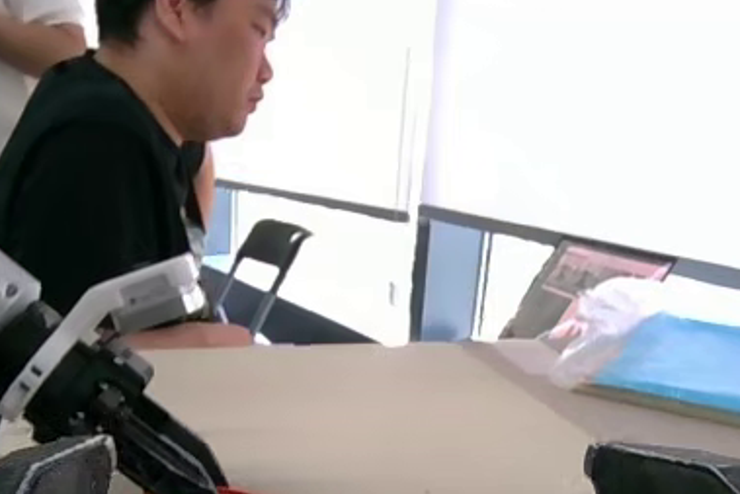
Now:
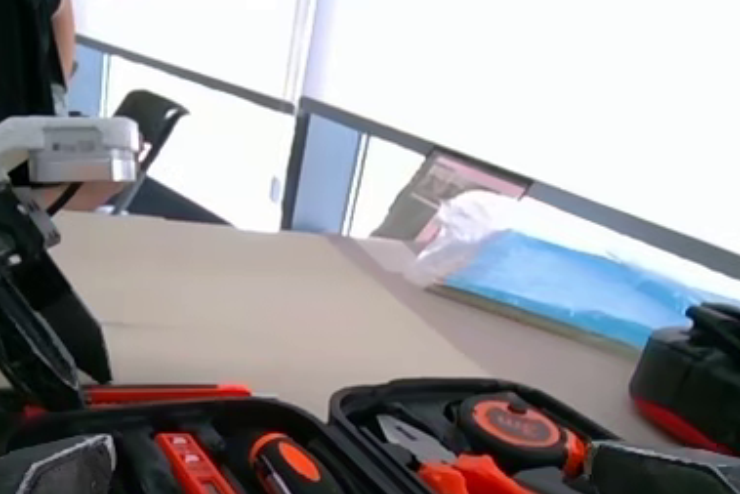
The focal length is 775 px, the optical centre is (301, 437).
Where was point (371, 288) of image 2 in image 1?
[515, 395]
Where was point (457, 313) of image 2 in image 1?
[614, 413]
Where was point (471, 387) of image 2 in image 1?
out of view
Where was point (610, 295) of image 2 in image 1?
out of view
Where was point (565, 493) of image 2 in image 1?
out of view
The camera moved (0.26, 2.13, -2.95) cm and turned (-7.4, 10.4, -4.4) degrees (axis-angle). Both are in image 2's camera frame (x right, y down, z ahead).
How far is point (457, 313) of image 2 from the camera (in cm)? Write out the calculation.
Match in image 1: (614, 413)
Lens distortion: small
Corrected for the turn = (614, 413) rotated by (7.4, -10.4, 4.4) degrees = (467, 334)
Disparity in y = 334 − 313 = 21 px
Pixels from centre = 334 − 437 = -103 px
Depth = (focal length × move down − pixels from centre × move ahead) ÷ disparity = (775 × 2.13 − (-103) × (-2.95)) ÷ 21 = (1650.75 − 303.85) ÷ 21 = 1346.9 ÷ 21 = 64.1 cm
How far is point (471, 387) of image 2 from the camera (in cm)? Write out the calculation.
Match in image 1: out of view, so can't triangulate
Depth ≈ 42.5 cm
